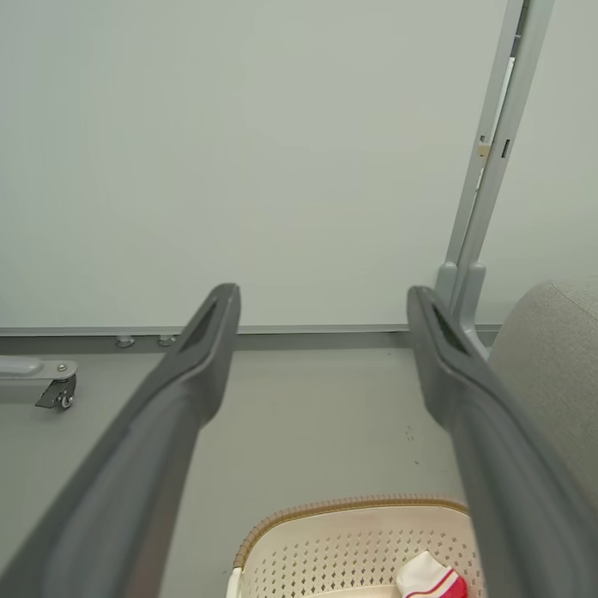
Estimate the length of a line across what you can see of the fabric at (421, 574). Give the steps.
Actual size ≈ 7.4 cm
Edge pixels: (395, 574), (457, 574)
Apparent size = 457 − 395 = 62 px
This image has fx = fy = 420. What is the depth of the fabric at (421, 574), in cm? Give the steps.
Depth = focal length × actual size ÷ apparent size = 420 × 7.4 ÷ 62 = 50.1 cm
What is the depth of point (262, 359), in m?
0.91
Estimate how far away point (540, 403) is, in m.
0.58
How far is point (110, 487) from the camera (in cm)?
6.0
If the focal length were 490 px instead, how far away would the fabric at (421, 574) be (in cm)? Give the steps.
Depth = focal length × actual size ÷ apparent size = 490 × 7.4 ÷ 62 = 58.5 cm
